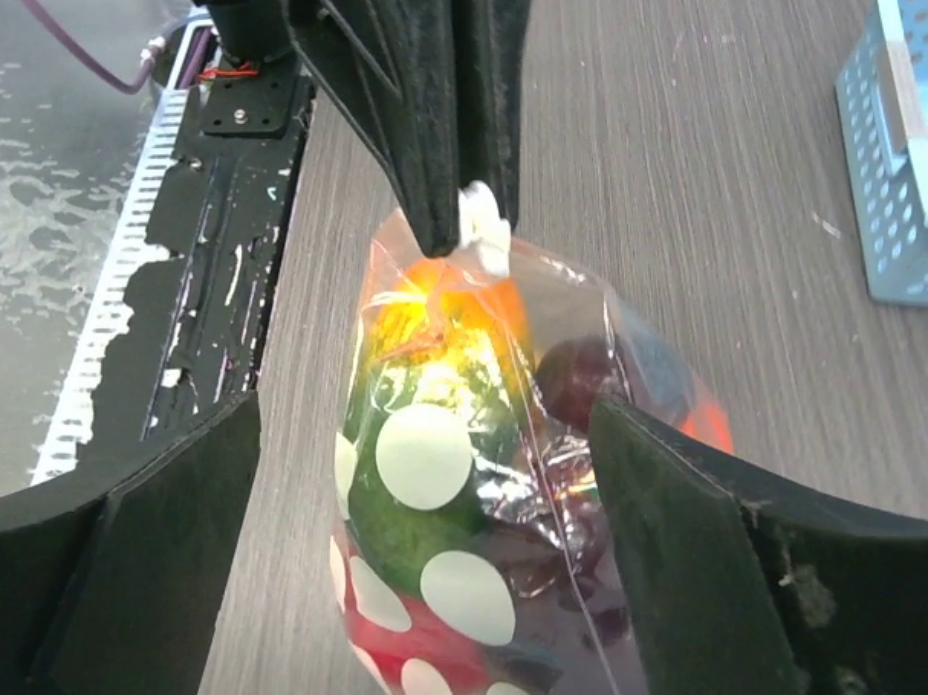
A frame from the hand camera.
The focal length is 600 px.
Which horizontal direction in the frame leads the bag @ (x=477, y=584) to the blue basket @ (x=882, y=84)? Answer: Right
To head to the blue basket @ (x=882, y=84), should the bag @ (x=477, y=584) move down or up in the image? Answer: Up
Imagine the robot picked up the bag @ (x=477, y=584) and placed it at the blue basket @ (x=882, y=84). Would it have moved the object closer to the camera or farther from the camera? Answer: Farther
